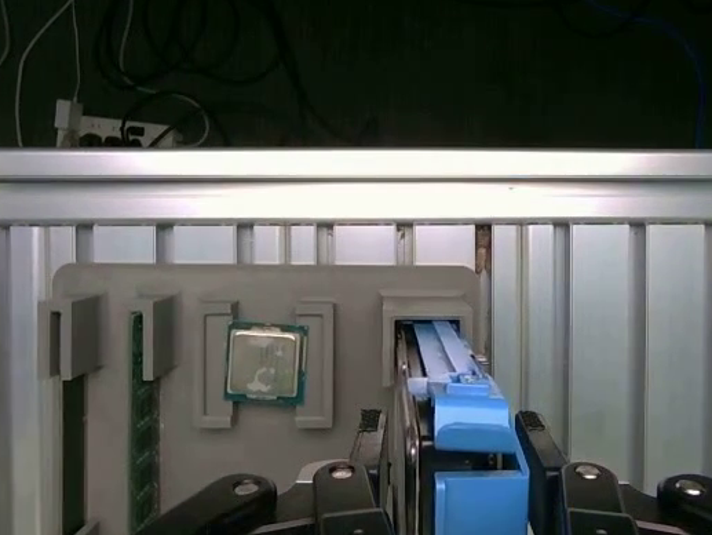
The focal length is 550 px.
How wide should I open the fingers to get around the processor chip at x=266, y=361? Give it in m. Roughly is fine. Looks like 0.04 meters.
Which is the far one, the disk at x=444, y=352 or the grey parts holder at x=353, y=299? The grey parts holder lies farther out.
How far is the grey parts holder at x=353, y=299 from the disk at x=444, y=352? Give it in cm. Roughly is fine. Best guess: 9 centimeters.
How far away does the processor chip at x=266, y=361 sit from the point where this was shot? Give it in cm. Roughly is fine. 25 centimeters, roughly.
